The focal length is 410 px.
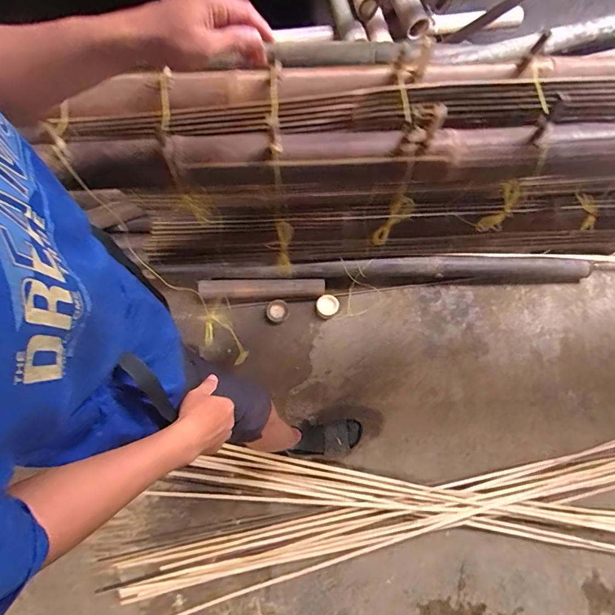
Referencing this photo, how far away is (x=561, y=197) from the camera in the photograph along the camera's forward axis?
91.8 centimetres

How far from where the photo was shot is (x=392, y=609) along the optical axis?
121.3 cm

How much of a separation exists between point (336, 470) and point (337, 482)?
3.7 centimetres

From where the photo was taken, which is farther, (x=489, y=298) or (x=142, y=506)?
(x=489, y=298)

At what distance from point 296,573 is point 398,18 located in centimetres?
181.6

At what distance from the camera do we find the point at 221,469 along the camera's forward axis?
133.2 centimetres

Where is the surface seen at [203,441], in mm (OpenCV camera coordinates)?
(-140, 181, 547)

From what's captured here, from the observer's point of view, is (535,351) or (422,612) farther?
(535,351)

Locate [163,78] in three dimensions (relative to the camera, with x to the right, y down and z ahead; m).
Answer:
(-0.209, -0.332, 0.588)

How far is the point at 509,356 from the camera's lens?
145.3cm

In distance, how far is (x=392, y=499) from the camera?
4.237ft

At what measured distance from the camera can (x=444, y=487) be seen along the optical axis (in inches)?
52.04

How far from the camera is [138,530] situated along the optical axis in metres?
1.289

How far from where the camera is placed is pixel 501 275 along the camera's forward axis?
1.503 m

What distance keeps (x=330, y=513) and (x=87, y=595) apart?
2.557 ft

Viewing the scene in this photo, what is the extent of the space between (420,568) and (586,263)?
3.989 feet

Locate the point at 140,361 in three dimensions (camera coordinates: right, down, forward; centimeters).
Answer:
(-21.0, 6.8, 50.9)

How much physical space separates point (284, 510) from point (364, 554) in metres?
0.280

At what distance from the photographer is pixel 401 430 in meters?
1.398

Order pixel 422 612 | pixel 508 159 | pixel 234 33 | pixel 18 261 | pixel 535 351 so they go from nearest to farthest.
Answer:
pixel 18 261 → pixel 234 33 → pixel 508 159 → pixel 422 612 → pixel 535 351

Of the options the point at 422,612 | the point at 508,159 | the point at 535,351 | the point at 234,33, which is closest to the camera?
the point at 234,33

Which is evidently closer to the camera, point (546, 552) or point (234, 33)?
point (234, 33)

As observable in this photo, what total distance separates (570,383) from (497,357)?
10.04 inches
